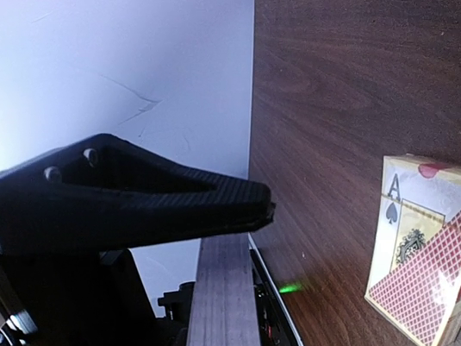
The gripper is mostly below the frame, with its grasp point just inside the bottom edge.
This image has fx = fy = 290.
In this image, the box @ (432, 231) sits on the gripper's right.
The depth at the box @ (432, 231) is 10.9 cm.
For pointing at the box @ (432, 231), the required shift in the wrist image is up.
